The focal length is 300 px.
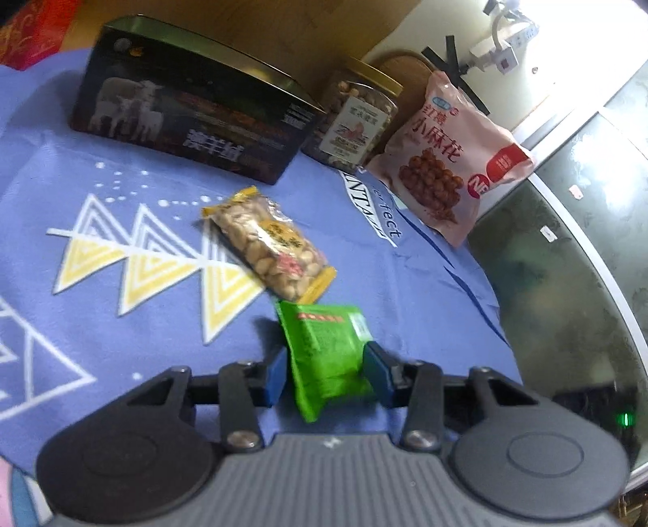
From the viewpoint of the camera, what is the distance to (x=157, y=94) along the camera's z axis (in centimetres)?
15.6

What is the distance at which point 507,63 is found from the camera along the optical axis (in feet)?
1.137

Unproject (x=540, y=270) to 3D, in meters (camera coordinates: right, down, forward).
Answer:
(0.429, -0.017, 0.511)

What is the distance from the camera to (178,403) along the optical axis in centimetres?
6.9

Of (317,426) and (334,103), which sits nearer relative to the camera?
(317,426)

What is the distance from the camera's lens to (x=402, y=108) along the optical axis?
1.451ft

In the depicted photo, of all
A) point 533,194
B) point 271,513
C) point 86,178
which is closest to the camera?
point 271,513

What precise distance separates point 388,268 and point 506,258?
17.03 inches

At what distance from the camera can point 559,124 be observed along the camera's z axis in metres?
0.473

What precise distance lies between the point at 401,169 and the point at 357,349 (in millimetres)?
392

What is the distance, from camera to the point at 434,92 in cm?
40.9

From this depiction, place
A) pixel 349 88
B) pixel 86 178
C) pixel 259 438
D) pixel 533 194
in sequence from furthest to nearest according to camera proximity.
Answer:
pixel 533 194
pixel 349 88
pixel 86 178
pixel 259 438

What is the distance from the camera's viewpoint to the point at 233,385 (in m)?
0.083

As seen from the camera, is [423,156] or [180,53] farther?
[423,156]

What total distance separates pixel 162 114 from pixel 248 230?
114 millimetres

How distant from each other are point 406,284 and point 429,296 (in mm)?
44

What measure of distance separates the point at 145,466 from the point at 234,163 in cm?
23.5

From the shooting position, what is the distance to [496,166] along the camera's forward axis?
0.419m

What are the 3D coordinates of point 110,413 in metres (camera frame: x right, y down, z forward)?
(-0.057, 0.035, 0.056)

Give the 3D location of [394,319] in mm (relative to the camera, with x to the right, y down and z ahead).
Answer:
(52, 34, 247)

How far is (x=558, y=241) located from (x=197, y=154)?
635 mm

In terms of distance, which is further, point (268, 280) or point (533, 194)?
point (533, 194)

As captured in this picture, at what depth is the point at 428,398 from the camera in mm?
76
